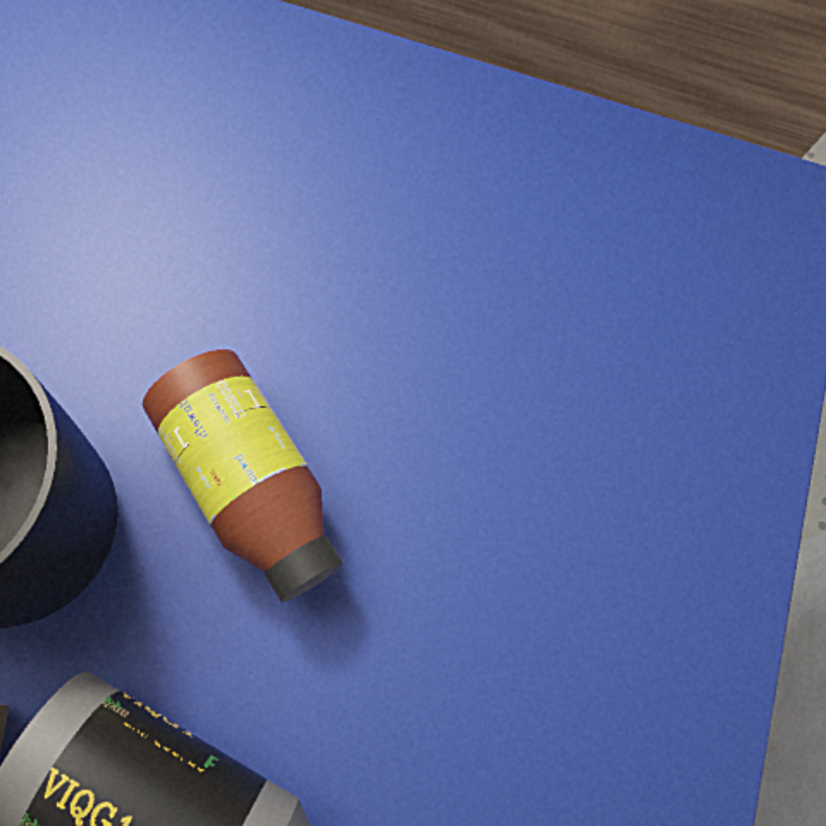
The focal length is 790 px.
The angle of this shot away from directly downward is 21 degrees.
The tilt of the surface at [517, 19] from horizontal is 90 degrees.
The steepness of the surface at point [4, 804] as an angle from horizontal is 25 degrees.
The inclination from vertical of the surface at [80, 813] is 85 degrees.
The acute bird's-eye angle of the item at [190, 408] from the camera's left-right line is 56 degrees.
